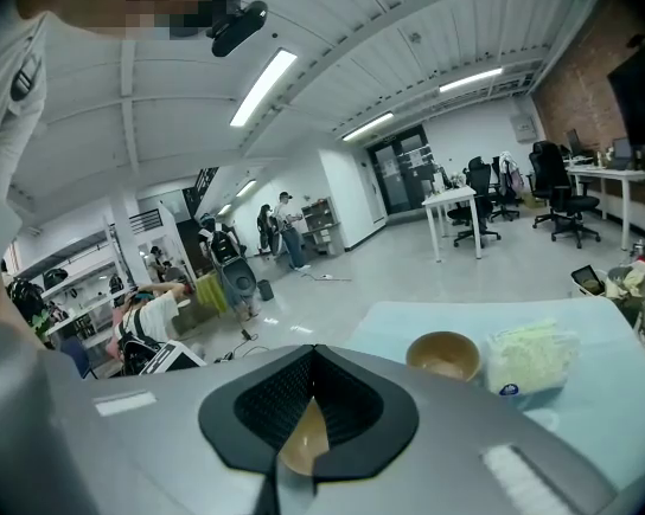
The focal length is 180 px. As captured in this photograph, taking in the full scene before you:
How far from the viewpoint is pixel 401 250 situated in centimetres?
287.1

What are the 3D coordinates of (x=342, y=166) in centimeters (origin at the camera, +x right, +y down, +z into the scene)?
(47.5, -218.4, 400.8)

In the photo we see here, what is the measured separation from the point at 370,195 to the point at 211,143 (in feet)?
13.09

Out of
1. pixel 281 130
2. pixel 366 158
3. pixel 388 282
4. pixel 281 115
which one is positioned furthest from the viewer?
pixel 366 158

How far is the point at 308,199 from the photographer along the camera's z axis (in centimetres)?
410.1

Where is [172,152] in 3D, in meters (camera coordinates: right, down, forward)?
(-2.497, -1.782, 2.194)

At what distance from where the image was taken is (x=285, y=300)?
2510 mm

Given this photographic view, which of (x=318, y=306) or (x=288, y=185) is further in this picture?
(x=288, y=185)

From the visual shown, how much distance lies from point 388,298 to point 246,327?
1.72m

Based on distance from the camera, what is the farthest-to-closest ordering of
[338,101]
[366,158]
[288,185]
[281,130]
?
[366,158], [288,185], [281,130], [338,101]

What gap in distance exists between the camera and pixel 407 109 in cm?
316.2

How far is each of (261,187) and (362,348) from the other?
5.39 m

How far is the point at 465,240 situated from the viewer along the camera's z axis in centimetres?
228.0

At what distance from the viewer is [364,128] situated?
313.1 cm

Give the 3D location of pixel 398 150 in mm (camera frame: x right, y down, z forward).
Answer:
(2191, -3040, 4472)

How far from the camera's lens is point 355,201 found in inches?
166.74

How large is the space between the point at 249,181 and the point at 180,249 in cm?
263.0

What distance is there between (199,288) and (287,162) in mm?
3478

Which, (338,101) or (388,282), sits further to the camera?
(338,101)

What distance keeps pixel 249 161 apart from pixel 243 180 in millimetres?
1575

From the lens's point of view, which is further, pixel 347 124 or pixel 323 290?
pixel 347 124

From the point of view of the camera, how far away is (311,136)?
346.4cm

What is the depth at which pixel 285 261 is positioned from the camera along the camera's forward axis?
4.61 m
